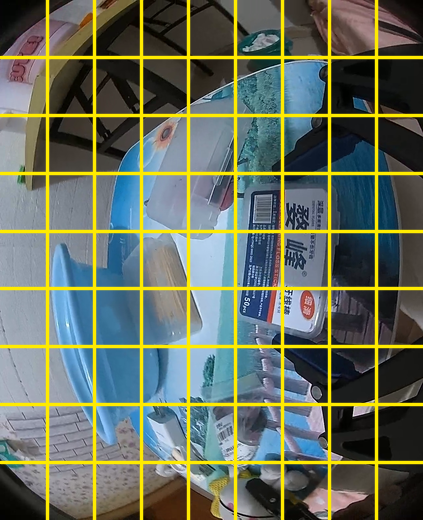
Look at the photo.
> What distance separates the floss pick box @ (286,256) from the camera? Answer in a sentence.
The floss pick box @ (286,256) is at a depth of 4.1 in.
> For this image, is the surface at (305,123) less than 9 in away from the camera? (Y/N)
Y
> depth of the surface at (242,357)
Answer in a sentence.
The distance from the camera to the surface at (242,357) is 5.2 in.
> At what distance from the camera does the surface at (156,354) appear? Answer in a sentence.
The camera is separated from the surface at (156,354) by 7.2 in.
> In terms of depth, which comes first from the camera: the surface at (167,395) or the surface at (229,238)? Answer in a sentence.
Measured from the camera, the closer of the surface at (167,395) and the surface at (229,238) is the surface at (229,238).
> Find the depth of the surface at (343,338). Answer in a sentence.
Looking through the camera, the surface at (343,338) is about 3.6 in away.
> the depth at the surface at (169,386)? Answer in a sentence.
The surface at (169,386) has a depth from the camera of 7.5 in.
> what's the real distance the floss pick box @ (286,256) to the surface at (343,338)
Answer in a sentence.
The segment joining the floss pick box @ (286,256) and the surface at (343,338) has a length of 2.3 in.
